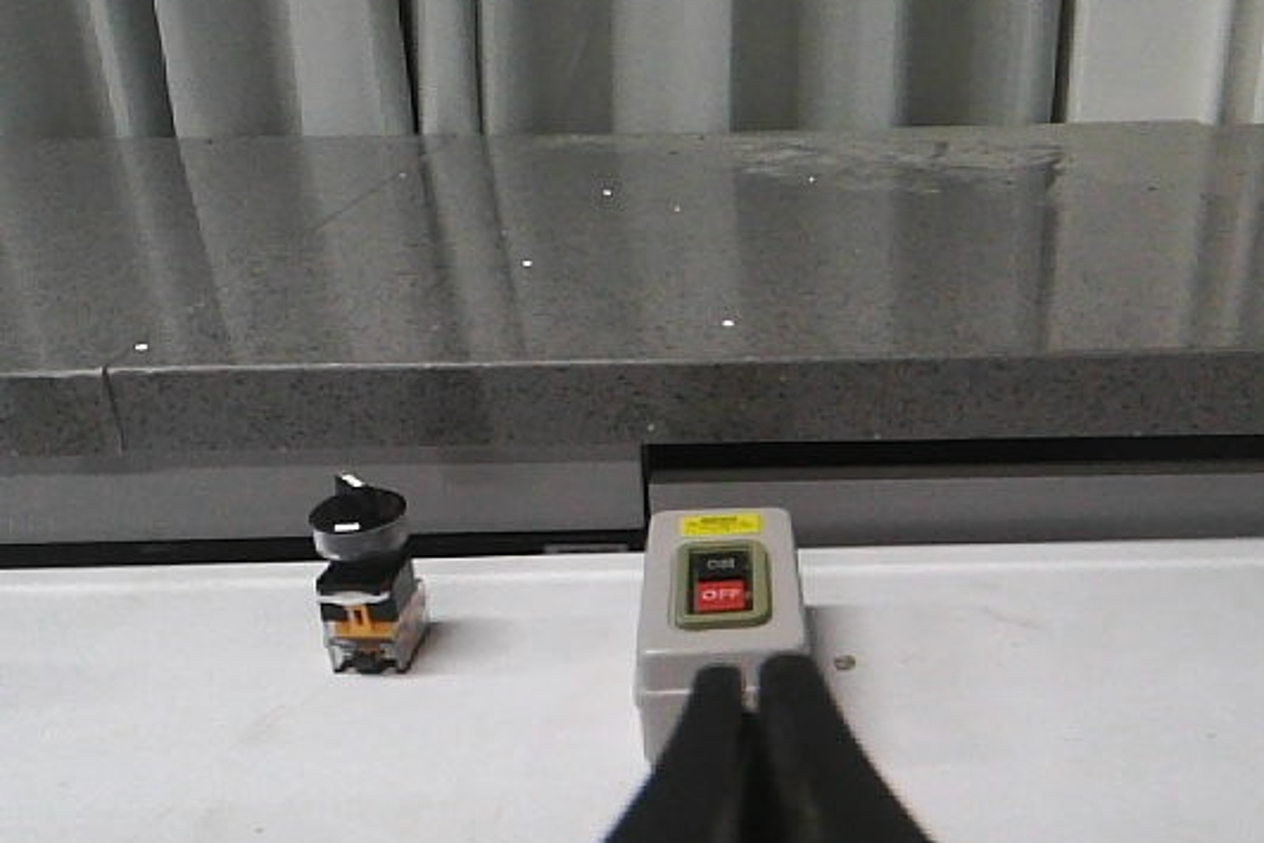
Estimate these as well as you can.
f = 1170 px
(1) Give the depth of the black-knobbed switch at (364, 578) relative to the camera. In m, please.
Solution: 0.434
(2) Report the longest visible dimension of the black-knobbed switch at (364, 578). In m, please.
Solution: 0.076
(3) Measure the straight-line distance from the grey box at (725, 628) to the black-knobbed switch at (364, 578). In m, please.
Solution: 0.142
